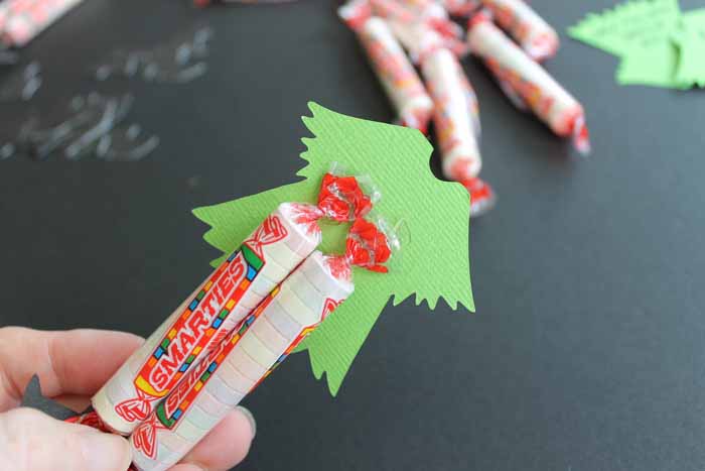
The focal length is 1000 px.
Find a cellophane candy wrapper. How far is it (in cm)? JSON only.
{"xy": [223, 302], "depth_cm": 18.3}
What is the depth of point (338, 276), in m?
0.178
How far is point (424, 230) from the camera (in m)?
0.185
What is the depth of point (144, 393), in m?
0.192
